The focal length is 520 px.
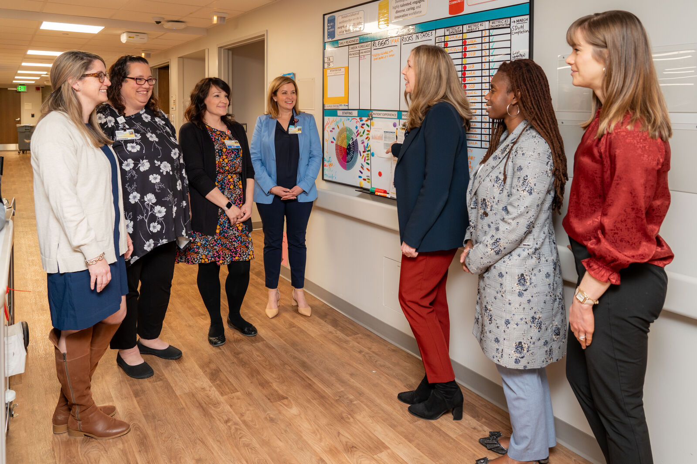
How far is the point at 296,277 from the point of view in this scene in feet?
12.7

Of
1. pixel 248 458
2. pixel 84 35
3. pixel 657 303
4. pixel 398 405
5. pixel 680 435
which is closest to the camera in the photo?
pixel 657 303

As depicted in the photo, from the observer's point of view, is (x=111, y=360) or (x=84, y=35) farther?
(x=84, y=35)

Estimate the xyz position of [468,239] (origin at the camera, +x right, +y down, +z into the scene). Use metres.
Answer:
(0.50, 0.03, 2.15)

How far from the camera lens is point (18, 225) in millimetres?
6828

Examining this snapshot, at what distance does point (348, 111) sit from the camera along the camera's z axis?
11.7 feet

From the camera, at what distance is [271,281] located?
12.4 feet

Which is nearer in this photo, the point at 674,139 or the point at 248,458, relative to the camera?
the point at 674,139

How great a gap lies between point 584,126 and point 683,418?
1085mm

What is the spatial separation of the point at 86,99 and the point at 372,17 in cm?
191

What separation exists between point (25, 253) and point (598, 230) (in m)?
5.67

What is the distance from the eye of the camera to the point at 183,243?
115 inches

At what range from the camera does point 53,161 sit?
1.81m

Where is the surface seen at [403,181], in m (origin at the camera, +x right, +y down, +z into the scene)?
(0.25, -0.23, 2.32)

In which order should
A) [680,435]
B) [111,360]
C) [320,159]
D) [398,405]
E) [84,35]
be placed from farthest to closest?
[84,35], [320,159], [111,360], [398,405], [680,435]

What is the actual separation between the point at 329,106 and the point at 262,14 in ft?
5.42

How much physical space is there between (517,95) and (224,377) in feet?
6.83

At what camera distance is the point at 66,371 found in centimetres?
211

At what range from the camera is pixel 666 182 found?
1.46m

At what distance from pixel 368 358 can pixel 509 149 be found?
5.61 feet

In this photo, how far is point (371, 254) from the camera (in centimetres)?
351

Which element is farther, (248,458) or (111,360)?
(111,360)

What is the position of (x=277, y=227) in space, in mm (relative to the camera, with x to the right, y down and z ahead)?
(-501, -29, 3674)
